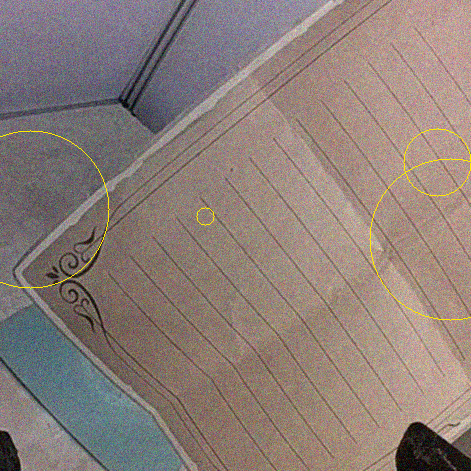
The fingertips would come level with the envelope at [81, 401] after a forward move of 0.219 m.
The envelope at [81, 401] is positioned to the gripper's left.
